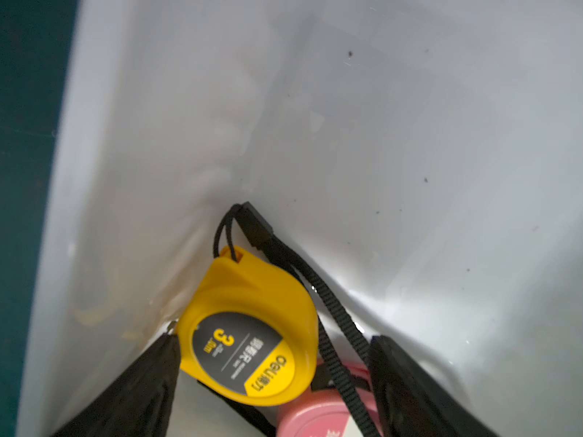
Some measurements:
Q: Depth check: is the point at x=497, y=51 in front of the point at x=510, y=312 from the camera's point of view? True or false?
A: True
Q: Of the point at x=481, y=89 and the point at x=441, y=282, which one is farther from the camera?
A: The point at x=441, y=282
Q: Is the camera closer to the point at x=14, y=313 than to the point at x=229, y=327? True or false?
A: False
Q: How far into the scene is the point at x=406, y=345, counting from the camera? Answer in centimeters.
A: 12.1 centimetres
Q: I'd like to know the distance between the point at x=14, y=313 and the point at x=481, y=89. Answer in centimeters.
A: 22.7 centimetres
